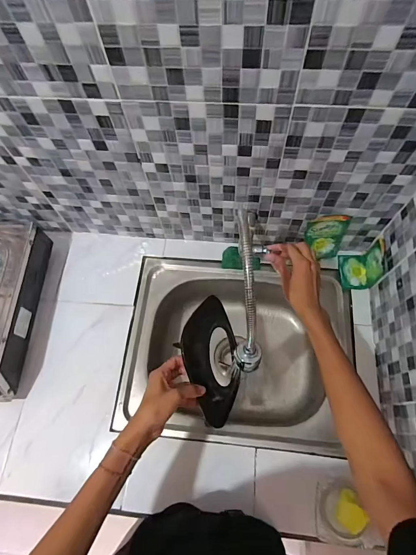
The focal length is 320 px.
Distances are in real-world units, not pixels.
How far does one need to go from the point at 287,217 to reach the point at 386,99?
292 mm

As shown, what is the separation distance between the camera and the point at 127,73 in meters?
0.426

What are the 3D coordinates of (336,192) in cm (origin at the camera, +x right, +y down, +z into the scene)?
(24.0, -15.8, 59.5)

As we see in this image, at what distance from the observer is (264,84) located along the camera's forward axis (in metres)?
0.419

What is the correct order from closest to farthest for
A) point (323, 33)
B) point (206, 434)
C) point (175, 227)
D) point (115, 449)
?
point (323, 33)
point (115, 449)
point (206, 434)
point (175, 227)

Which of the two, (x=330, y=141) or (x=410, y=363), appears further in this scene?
(x=410, y=363)

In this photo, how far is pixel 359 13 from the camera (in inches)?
13.35

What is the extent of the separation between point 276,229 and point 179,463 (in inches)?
20.64

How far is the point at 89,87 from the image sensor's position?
451 millimetres

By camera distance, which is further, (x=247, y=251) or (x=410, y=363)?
(x=410, y=363)

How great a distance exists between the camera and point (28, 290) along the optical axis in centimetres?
70.4

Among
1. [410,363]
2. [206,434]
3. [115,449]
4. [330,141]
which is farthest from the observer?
[206,434]

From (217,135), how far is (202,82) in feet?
0.295

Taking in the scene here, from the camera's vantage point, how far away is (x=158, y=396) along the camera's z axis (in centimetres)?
47.1

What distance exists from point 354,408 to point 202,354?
0.829 ft

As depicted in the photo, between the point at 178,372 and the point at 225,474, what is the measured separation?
0.797ft

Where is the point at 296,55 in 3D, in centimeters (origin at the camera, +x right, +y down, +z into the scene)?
(10.6, -26.6, 38.3)

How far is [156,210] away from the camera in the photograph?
707 millimetres

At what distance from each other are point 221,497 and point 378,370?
15.85 inches

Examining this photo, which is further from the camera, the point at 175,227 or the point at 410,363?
the point at 175,227

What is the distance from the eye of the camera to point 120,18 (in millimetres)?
364

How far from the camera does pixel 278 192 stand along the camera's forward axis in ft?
2.031

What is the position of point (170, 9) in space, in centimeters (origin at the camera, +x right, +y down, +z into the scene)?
(-4.1, -29.5, 35.3)
